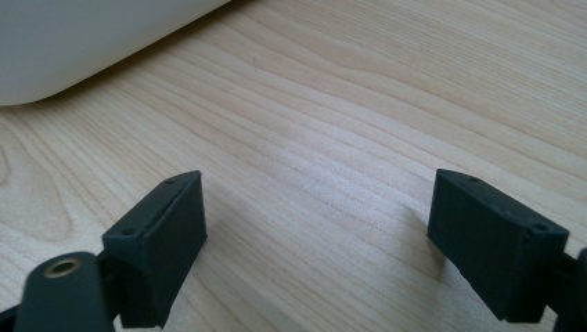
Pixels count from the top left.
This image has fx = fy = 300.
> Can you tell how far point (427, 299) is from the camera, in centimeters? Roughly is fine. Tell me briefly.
Relative to the camera, point (427, 299) sits at a depth of 9 centimeters.
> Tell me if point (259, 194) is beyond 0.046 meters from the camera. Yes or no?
yes
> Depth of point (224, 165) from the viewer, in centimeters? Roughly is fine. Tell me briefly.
Point (224, 165) is at a depth of 12 centimeters.
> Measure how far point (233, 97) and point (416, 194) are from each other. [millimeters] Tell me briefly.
As the crow flies, point (233, 97) to point (416, 194) is 85 millimeters.
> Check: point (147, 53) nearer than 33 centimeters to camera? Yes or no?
yes
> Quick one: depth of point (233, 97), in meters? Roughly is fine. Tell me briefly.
Measured from the camera, point (233, 97) is 0.13 meters away.
